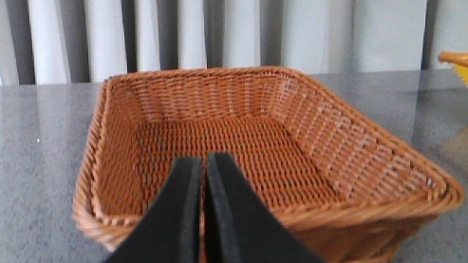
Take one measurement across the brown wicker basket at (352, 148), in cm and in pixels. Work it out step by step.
True span ≈ 25.4 cm
Edges: (86, 146), (460, 188)
Apparent span = √((460 - 86)² + (188 - 146)²) = 376 px
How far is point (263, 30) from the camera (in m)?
0.799
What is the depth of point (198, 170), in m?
0.109
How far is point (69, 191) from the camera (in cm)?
41.6
